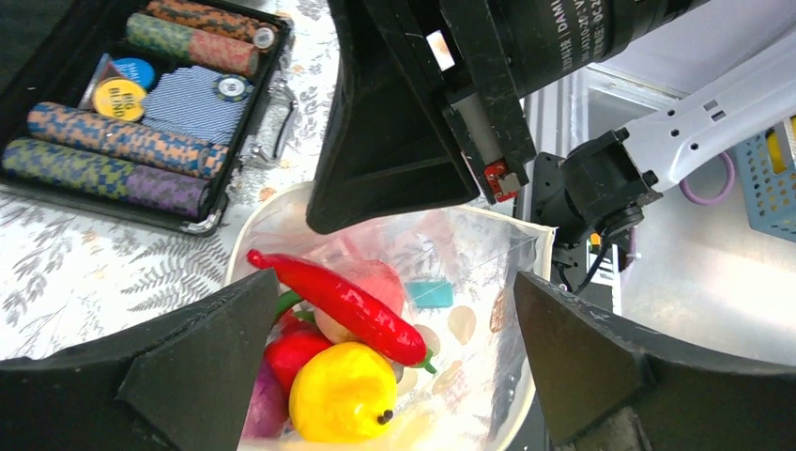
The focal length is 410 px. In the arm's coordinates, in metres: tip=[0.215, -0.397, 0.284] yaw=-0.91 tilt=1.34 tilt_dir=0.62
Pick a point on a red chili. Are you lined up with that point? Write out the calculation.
Red chili: at (348, 303)
Spot straight below the gripper: (357, 350)
Gap right in the image: about -0.010 m
Gap up in the image: about 0.025 m
Image right, in the arm's axes = (cos(yaw), sin(yaw)) = (cos(-0.91), sin(-0.91)) = (0.614, -0.790)
Image up, in the arm's axes = (-sin(yaw), cos(yaw)) = (0.790, 0.614)
Move = gap right * image right + gap up * image up = -0.010 * (0.614, -0.790) + 0.025 * (0.790, 0.614) = (0.014, 0.023) m
New position = tip + move = (0.215, -0.397) + (0.014, 0.023) = (0.229, -0.374) m
Distance to move = sqrt(0.014^2 + 0.023^2) = 0.027 m
Lined up (within 0.02 m)? 0.027 >= 0.02, so no
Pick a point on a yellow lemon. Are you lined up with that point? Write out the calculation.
Yellow lemon: at (343, 396)
Spot straight below the gripper: (357, 350)
Gap right in the image: about -0.010 m
Gap up in the image: about -0.030 m
Image right, in the arm's axes = (cos(yaw), sin(yaw)) = (cos(-0.91), sin(-0.91)) = (0.614, -0.790)
Image up, in the arm's axes = (-sin(yaw), cos(yaw)) = (0.790, 0.614)
Move = gap right * image right + gap up * image up = -0.010 * (0.614, -0.790) + (-0.030) * (0.790, 0.614) = (-0.030, -0.011) m
New position = tip + move = (0.215, -0.397) + (-0.030, -0.011) = (0.185, -0.408) m
Distance to move = sqrt((-0.030)^2 + (-0.011)^2) = 0.032 m
Lined up (within 0.02 m)? 0.032 >= 0.02, so no
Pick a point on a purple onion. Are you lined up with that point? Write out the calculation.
Purple onion: at (267, 412)
Spot straight below the gripper: (357, 350)
Gap right in the image: about -0.056 m
Gap up in the image: about -0.039 m
Image right, in the arm's axes = (cos(yaw), sin(yaw)) = (cos(-0.91), sin(-0.91)) = (0.614, -0.790)
Image up, in the arm's axes = (-sin(yaw), cos(yaw)) = (0.790, 0.614)
Move = gap right * image right + gap up * image up = -0.056 * (0.614, -0.790) + (-0.039) * (0.790, 0.614) = (-0.065, 0.020) m
New position = tip + move = (0.215, -0.397) + (-0.065, 0.020) = (0.150, -0.377) m
Distance to move = sqrt((-0.065)^2 + 0.020^2) = 0.068 m
Lined up (within 0.02 m)? 0.068 >= 0.02, so no
